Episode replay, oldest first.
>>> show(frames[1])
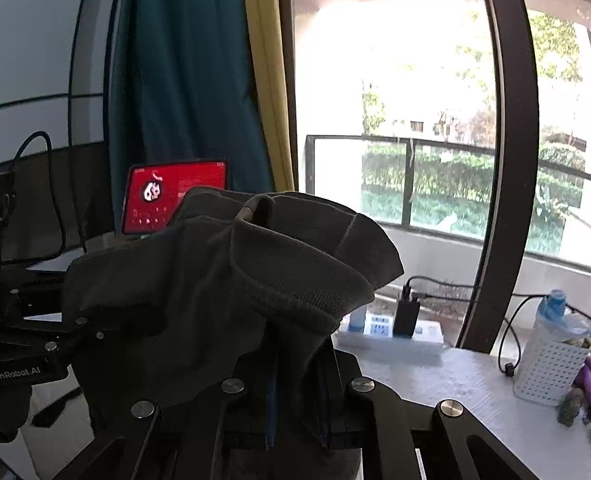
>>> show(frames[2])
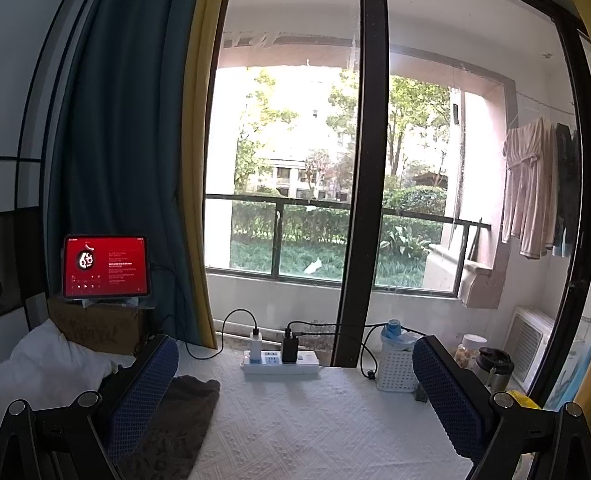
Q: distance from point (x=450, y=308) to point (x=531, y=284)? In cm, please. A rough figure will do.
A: 80 centimeters
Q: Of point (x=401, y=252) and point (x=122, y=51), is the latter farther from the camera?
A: No
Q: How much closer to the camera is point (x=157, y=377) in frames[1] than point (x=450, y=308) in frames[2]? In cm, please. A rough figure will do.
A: 192 centimeters
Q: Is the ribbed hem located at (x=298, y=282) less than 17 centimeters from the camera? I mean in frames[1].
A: Yes
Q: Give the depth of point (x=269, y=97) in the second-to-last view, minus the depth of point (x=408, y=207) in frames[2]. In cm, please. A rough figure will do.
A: -164 centimeters
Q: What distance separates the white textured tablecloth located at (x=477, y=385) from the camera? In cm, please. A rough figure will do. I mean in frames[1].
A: 34 centimeters
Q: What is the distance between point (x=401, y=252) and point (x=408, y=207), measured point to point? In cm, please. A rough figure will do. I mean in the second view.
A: 36 centimeters
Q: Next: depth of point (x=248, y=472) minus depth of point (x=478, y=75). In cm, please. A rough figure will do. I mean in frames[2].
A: -127 centimeters
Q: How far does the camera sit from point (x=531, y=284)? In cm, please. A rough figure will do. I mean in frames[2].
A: 181 centimeters
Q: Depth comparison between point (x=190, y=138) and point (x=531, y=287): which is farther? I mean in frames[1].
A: Point (x=531, y=287)
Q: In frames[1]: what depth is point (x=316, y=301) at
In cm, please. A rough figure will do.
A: 9 centimeters
